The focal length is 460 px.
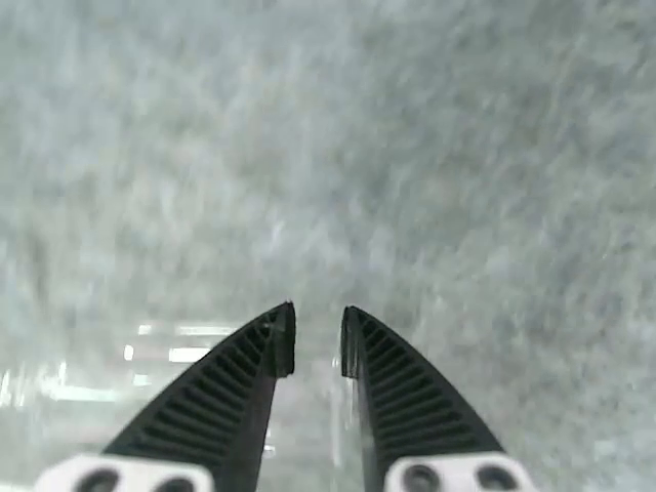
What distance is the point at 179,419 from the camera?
0.302 feet

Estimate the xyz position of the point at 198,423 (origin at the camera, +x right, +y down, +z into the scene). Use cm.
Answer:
(-2.8, 3.5, 9.2)

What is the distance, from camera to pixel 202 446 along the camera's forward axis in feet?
0.288

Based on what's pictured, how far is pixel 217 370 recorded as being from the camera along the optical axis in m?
0.105

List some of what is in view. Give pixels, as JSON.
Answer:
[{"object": "faint clear bottle", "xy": [169, 354]}]

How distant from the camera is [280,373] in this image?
0.118 metres

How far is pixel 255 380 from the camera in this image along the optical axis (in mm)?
106

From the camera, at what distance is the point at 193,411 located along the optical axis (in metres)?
0.095

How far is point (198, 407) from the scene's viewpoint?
9.6 cm

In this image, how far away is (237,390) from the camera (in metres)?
0.102
